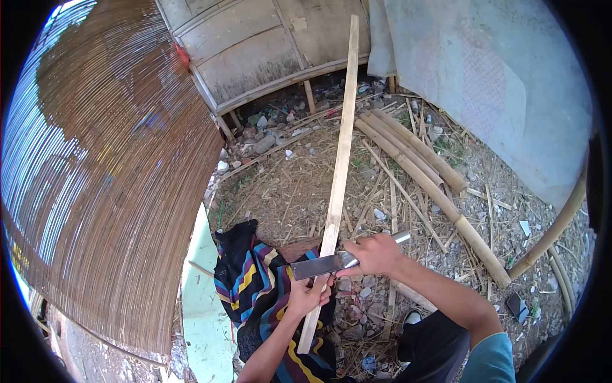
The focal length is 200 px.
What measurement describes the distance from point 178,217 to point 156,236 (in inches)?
9.92

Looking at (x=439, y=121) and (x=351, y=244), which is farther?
(x=439, y=121)

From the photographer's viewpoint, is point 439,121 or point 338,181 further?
point 439,121

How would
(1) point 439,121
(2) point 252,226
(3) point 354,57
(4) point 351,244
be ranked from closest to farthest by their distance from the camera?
(4) point 351,244
(3) point 354,57
(2) point 252,226
(1) point 439,121

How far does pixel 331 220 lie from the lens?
1.221 ft

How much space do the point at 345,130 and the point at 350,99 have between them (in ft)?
0.279

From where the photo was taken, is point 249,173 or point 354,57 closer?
point 354,57

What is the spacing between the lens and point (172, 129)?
1.235 m

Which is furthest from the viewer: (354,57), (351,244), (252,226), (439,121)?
(439,121)

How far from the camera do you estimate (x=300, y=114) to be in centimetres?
221.4

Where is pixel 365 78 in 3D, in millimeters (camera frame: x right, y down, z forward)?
(839, -1391, 2245)

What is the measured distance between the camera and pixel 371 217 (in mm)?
1039

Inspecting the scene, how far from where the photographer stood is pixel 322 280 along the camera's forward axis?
0.347 m

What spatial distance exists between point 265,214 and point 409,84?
4.331 feet

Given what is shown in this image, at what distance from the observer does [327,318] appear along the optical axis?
2.144ft

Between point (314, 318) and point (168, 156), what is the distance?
4.575 feet

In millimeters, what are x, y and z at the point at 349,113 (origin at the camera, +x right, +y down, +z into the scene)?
(105, -157, 414)

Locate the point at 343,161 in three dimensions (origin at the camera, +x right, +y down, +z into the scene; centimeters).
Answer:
(8.3, -4.6, 39.4)

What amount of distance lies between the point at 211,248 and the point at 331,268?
45.16 inches

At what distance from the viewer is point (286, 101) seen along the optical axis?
2.682 meters

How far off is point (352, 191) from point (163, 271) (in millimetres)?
1381

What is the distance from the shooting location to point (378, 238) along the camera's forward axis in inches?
13.74

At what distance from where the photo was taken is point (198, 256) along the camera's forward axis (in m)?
1.202
